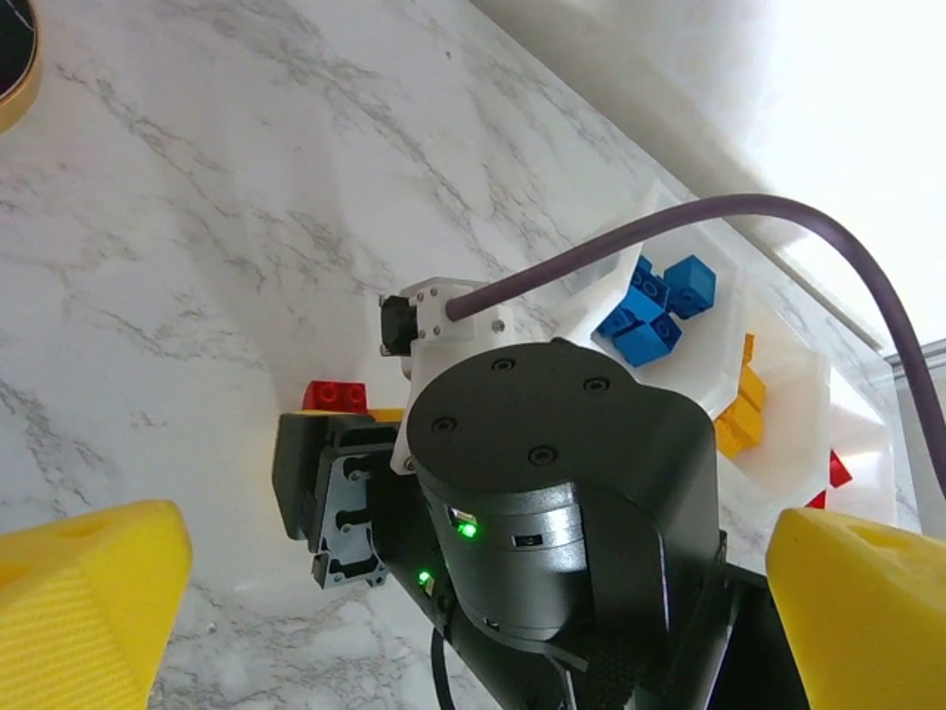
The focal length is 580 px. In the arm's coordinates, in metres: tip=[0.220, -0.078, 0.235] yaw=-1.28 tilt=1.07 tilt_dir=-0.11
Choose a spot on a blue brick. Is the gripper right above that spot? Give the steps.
Blue brick: pixel (645, 299)
Where the gripper would land: (194, 578)
Gap right in the picture ≈ 0.268 m
Gap up in the picture ≈ 0.208 m
Picture right, in the arm's axes = (cos(yaw), sin(yaw)) = (cos(-1.28), sin(-1.28)) = (0.287, -0.958)
Picture up, in the arm's axes = (-sin(yaw), cos(yaw)) = (0.958, 0.287)
Move = gap right · picture right + gap up · picture up = 0.268 · (0.287, -0.958) + 0.208 · (0.958, 0.287) = (0.276, -0.197) m
New position = tip + move = (0.220, -0.078) + (0.276, -0.197) = (0.496, -0.275) m
Distance to move = √(0.276² + (-0.197)²) = 0.339 m
Lined up (within 0.02 m)? 0.339 ≥ 0.02, so no
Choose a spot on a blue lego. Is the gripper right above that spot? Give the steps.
Blue lego: pixel (691, 280)
Where the gripper would land: (194, 578)
Gap right in the picture ≈ 0.323 m
Gap up in the picture ≈ 0.242 m
Picture right, in the arm's axes = (cos(yaw), sin(yaw)) = (cos(-1.28), sin(-1.28)) = (0.287, -0.958)
Picture up, in the arm's axes = (-sin(yaw), cos(yaw)) = (0.958, 0.287)
Move = gap right · picture right + gap up · picture up = 0.323 · (0.287, -0.958) + 0.242 · (0.958, 0.287) = (0.325, -0.240) m
New position = tip + move = (0.220, -0.078) + (0.325, -0.240) = (0.545, -0.318) m
Distance to move = √(0.325² + (-0.240)²) = 0.404 m
Lined up (within 0.02 m)? 0.404 ≥ 0.02, so no
